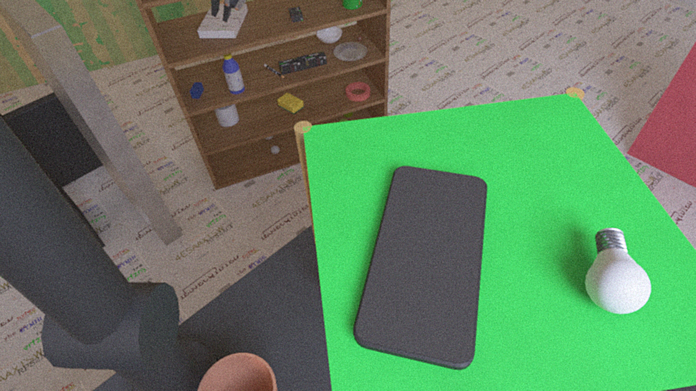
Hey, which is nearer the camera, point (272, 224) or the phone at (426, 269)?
The phone at (426, 269)
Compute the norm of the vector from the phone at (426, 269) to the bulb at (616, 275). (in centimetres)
10.9 centimeters
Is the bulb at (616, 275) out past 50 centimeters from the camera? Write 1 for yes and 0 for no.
0
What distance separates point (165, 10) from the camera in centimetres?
255.7 centimeters
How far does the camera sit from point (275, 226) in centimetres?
184.4 centimeters
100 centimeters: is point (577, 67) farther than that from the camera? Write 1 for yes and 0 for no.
1
